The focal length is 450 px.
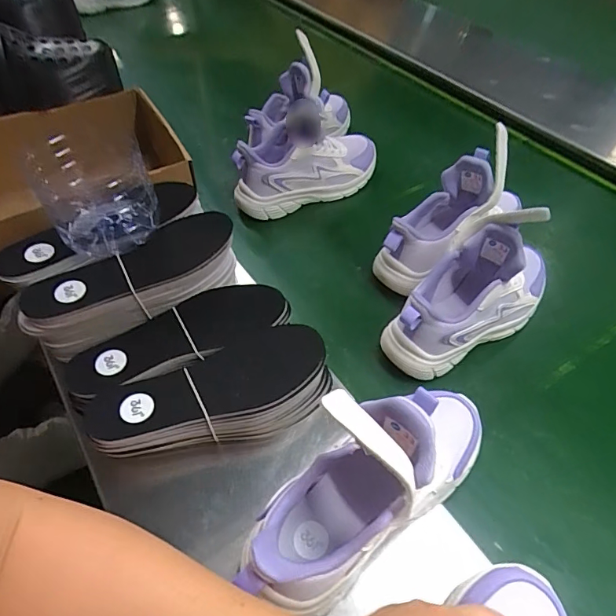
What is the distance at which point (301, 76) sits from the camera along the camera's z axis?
628 millimetres

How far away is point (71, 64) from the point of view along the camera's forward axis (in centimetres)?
60.2

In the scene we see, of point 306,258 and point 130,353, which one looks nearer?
point 130,353

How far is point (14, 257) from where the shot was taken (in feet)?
1.45

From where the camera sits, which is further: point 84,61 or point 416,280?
point 84,61

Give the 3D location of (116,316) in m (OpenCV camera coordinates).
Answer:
(-0.184, 0.008, 0.434)

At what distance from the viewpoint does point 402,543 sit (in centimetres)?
39.2

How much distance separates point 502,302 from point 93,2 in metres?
1.03

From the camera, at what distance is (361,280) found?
577 millimetres

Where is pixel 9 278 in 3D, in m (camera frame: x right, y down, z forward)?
(-0.278, -0.027, 0.419)

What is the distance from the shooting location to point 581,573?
37.1 cm

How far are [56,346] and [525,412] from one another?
471mm

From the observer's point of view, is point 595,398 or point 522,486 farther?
point 595,398

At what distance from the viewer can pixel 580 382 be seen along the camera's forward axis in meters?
0.48

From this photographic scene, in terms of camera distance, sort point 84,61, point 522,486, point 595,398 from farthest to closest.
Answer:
1. point 84,61
2. point 595,398
3. point 522,486

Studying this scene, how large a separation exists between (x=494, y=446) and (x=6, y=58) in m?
0.74

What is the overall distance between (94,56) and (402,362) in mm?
567

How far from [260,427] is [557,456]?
287 millimetres

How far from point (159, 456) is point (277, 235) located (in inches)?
13.50

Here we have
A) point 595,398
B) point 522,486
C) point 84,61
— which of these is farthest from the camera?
point 84,61

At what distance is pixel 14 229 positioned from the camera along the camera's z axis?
1.484 feet

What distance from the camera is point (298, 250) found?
2.045 feet

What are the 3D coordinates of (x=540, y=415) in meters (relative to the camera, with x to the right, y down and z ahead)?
(0.237, 0.109, 0.459)
